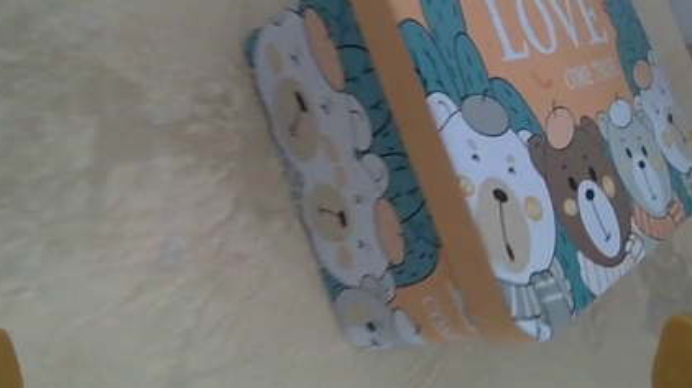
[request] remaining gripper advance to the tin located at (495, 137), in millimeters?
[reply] 100mm.
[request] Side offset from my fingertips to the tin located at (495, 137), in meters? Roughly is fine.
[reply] Right: 0.05m.
